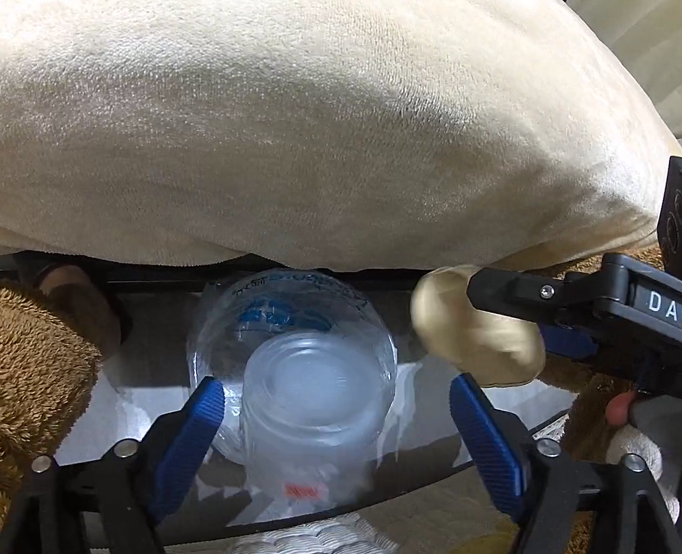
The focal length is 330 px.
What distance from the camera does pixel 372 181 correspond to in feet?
0.515

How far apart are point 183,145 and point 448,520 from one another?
0.433 m

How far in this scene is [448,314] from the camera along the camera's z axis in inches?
6.16

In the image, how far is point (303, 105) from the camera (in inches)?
4.45

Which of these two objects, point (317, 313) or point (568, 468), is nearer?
point (568, 468)

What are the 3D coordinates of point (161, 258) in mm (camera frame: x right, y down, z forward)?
(-116, -13, 194)

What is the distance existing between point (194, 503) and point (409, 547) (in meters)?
0.319

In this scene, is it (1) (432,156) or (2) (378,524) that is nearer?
(1) (432,156)

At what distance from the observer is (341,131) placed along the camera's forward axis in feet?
0.415

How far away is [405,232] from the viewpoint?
20.3 centimetres

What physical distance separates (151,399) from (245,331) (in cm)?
18.0

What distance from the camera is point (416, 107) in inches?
4.81

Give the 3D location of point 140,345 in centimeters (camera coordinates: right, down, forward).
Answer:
(-29.6, 9.8, 42.4)

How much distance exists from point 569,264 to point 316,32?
0.372 meters

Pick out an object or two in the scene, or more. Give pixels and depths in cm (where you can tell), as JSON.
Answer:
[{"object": "large cream pillow", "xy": [282, 110], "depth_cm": 11.3}, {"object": "clear plastic bottle", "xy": [294, 366]}, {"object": "white bag", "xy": [315, 447]}]

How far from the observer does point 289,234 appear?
0.627ft

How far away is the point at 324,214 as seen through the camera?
0.578 ft

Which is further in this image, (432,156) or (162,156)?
(432,156)
